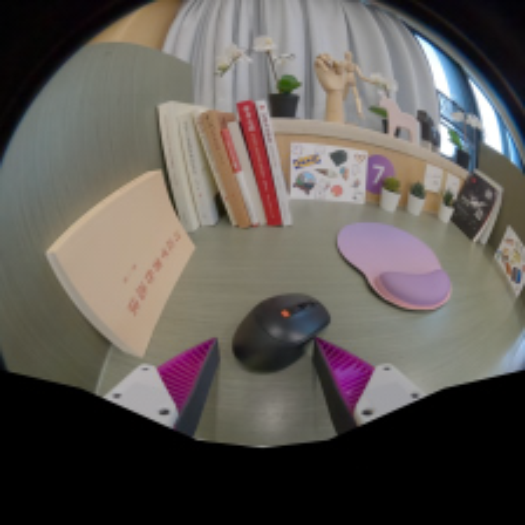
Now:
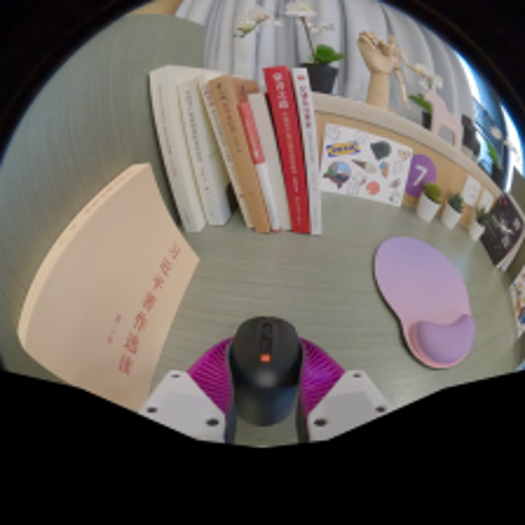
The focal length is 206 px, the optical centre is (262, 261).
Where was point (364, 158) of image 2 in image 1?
[325, 166]
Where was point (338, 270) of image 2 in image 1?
[306, 246]
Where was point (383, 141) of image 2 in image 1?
[339, 150]
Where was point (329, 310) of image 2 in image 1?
[299, 270]
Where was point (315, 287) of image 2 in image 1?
[287, 257]
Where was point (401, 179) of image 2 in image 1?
[361, 179]
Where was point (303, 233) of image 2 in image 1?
[276, 225]
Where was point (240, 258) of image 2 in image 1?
[227, 244]
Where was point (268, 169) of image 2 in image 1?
[244, 176]
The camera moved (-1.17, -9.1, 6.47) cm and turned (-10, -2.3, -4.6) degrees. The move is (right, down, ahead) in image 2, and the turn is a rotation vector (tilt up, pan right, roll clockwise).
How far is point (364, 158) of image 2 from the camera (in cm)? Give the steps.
In image 1: (325, 166)
Lens distortion: too large to triangulate
Depth by eye ≈ 35.1 cm
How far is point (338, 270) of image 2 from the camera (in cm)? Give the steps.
In image 1: (306, 246)
Lens distortion: small
Corrected for the turn = (306, 246) rotated by (10, 2.3, 4.6) degrees = (319, 213)
Disparity in y = 213 - 270 = -57 px
Pixels from centre = 213 - 261 = -48 px
Depth = (focal length * move down - pixels from centre * move ahead) / disparity = (206 * (-9.1) - (-48) * 6.47) / (-57) = (-1874.6 - (-310.56)) / (-57) = -1564.04 / (-57) = 27.4 cm
